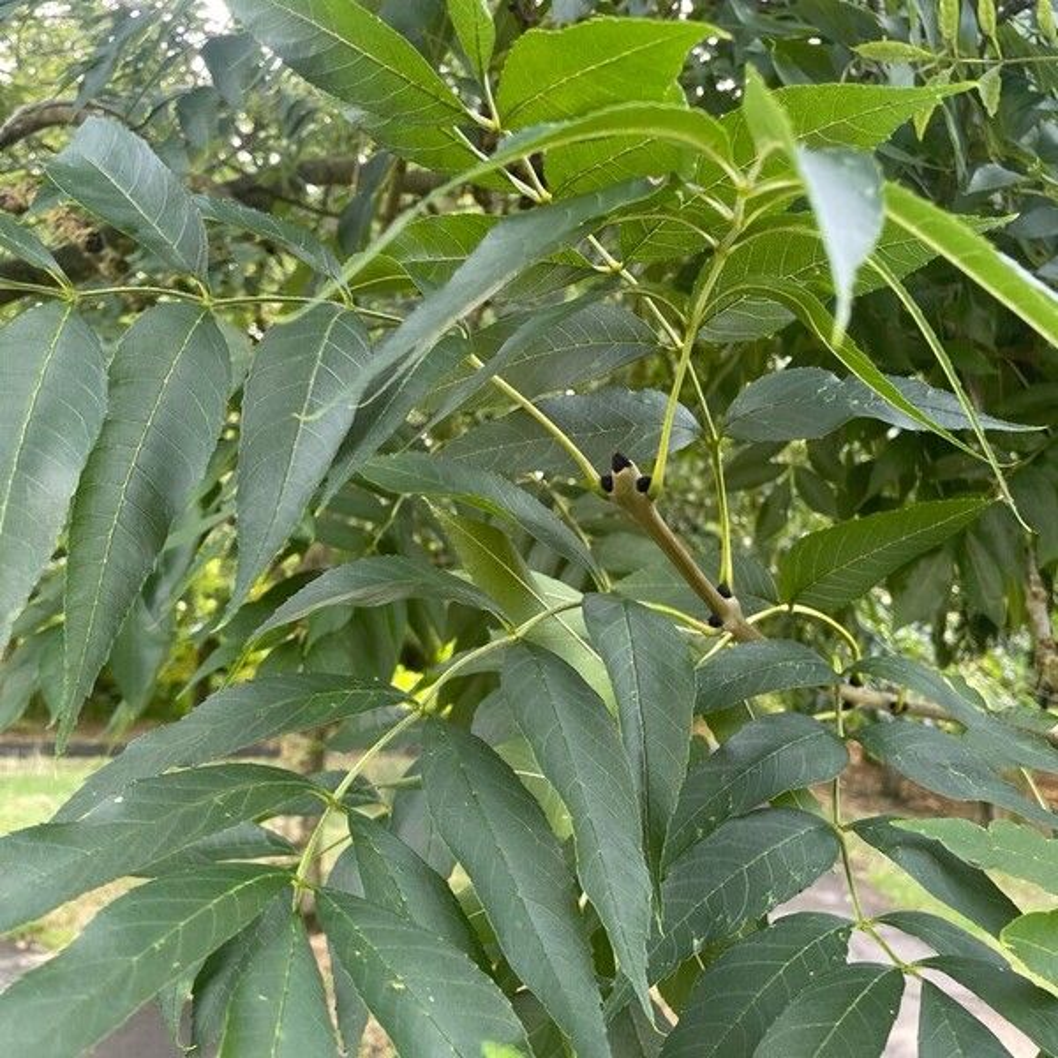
Prompt: Please determine whether the green leaflet at x=140, y=480 is closer to the camera than the surface at x=813, y=424. Answer yes or no.
Response: Yes.

Prompt: How far is the surface at x=25, y=454 from me, looking through this camera? In cm, please.
Response: Approximately 42 cm.

Prompt: Guess how far the surface at x=757, y=887 is from the lens. In cm, please.
Response: The camera is 47 cm from the surface at x=757, y=887.

Prompt: Tell me how far into the scene the surface at x=113, y=854 sits, measured from the camera. In cm, please.
Response: About 41 cm from the camera.

